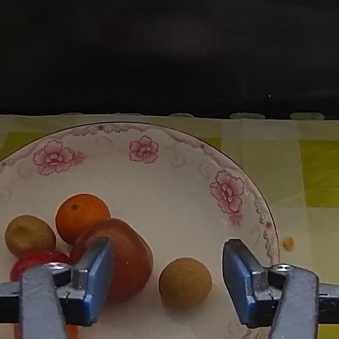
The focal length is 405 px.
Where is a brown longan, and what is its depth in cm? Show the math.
Pixel: (184, 283)
Opposite edges: (159, 288), (212, 280)
Apparent size = sqrt((212 - 159)^2 + (288 - 280)^2) = 54 px
Actual size: about 2.6 cm
Depth = focal length * actual size / apparent size = 405 * 2.6 / 54 = 19.5 cm
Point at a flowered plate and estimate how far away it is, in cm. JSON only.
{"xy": [164, 152], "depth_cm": 24.8}
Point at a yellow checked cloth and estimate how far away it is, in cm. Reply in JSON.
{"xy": [332, 163], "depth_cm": 25.8}
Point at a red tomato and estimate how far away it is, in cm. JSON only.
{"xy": [129, 255], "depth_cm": 18.0}
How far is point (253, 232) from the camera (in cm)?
20.1
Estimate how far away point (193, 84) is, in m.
0.28
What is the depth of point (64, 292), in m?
0.09
